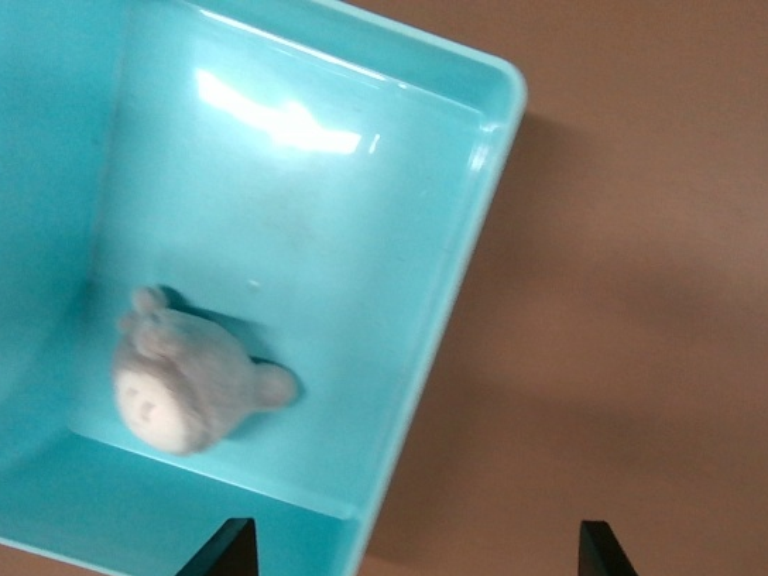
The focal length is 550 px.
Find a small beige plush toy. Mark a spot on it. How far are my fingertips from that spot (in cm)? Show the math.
Where the fingertips would meet: at (417, 551), depth: about 16.4 cm
Small beige plush toy: at (188, 384), depth: about 30.5 cm
Ahead = object depth - fingertip depth = 30.5 - 16.4 = 14.1 cm
Right of the fingertips: about -13.7 cm
Down from the fingertips: about -4.0 cm
Total distance = sqrt(ahead^2 + right^2 + down^2) = sqrt(14.1^2 + (-13.7)^2 + (-4.0)^2) = 20.1 cm
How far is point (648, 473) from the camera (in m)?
0.392
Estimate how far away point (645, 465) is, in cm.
39.1
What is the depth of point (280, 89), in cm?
32.3
